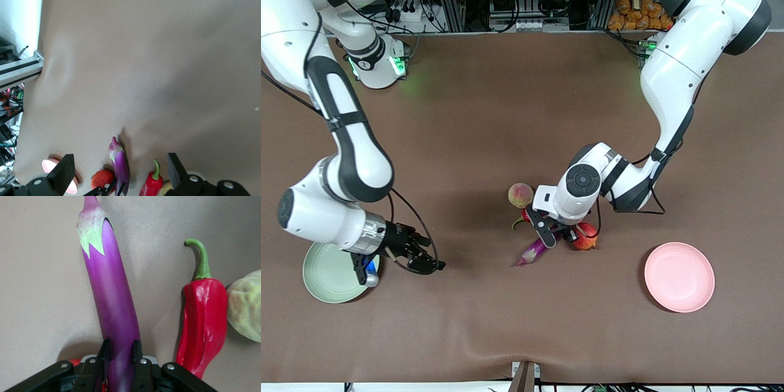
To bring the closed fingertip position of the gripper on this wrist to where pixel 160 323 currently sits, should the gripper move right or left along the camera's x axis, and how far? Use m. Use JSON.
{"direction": "right", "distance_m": 0.044}

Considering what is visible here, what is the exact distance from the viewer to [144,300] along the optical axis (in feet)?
0.603

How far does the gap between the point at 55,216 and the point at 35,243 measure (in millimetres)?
38

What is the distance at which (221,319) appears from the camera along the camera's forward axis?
15.1 centimetres

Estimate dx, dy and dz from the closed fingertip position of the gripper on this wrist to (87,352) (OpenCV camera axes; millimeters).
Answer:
(-42, 5, 24)

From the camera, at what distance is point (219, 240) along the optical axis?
0.590ft

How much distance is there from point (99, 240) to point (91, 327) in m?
0.099

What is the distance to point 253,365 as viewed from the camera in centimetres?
19.1

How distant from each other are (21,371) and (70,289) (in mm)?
118

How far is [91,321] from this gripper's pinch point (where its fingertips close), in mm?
54

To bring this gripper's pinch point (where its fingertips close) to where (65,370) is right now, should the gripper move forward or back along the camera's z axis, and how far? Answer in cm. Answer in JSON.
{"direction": "back", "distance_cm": 5.9}

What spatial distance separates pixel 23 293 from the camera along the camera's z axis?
18.3cm

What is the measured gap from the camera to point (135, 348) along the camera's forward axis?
0.470 feet

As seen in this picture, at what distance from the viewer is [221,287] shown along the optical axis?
0.500 feet

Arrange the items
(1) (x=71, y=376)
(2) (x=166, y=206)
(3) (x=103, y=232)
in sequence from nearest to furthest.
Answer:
(1) (x=71, y=376) → (3) (x=103, y=232) → (2) (x=166, y=206)

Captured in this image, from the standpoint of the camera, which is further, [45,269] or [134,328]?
[45,269]

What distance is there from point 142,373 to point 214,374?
14.2 centimetres

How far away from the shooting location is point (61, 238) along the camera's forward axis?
0.179 m

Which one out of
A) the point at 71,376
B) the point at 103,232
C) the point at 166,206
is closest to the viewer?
the point at 71,376

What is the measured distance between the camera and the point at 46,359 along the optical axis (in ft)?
0.620

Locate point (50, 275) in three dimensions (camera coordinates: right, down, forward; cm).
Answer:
(-9.3, -2.4, 18.2)

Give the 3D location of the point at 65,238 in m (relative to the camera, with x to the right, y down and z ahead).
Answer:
(-0.075, -0.065, 0.179)

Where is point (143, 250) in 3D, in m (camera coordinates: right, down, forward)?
(0.013, -0.052, 0.180)

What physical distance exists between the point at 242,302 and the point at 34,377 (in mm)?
174

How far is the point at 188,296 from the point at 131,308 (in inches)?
2.38
